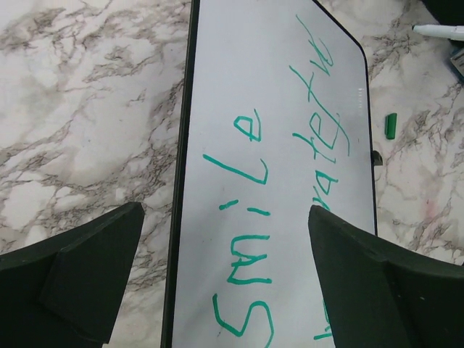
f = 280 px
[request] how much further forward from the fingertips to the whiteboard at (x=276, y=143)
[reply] about 10.6 cm
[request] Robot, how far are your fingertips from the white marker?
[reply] about 24.4 cm
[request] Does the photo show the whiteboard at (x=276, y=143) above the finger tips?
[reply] yes
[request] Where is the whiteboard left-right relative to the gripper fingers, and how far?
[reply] right 4.5 cm
